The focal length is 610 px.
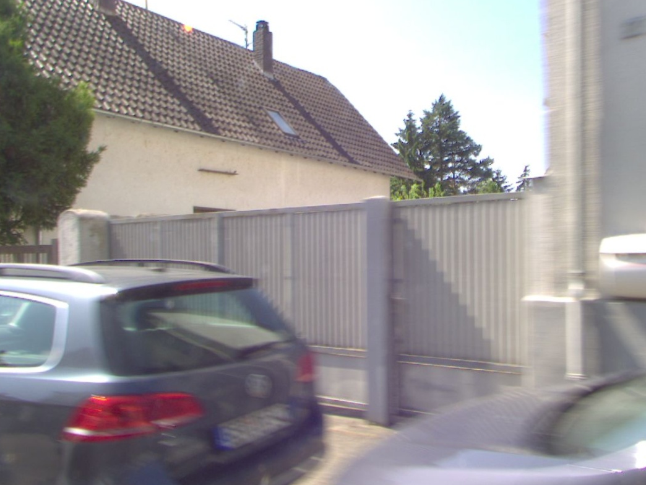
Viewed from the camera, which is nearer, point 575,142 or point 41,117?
point 575,142

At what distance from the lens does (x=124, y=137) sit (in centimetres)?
1402

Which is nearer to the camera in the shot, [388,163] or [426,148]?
[388,163]

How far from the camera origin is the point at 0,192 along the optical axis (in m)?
9.59

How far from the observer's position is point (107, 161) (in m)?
13.7

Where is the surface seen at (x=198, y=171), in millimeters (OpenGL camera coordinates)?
(-3117, 1735, -15700)

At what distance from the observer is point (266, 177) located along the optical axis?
1761cm

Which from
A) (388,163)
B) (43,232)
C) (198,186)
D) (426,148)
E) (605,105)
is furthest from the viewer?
(426,148)

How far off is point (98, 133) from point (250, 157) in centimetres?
458

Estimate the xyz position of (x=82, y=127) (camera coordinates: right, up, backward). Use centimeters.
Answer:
(-435, 200, -1140)

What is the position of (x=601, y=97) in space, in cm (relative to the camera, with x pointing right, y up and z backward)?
(187, 93, -400)

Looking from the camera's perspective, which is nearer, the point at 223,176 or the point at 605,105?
the point at 605,105

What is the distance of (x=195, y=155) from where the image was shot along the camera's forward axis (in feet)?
51.1

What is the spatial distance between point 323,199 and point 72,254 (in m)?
12.7

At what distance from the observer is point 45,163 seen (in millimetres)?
9868

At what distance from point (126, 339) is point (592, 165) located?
10.3 feet

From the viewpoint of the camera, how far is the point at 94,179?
528 inches

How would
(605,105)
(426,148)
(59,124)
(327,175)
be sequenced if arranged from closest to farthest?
(605,105) → (59,124) → (327,175) → (426,148)

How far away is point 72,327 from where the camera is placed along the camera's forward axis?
2.73 meters

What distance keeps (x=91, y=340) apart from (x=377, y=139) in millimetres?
22389

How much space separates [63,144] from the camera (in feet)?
33.3

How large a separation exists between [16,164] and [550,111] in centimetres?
879

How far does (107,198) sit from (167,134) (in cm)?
224
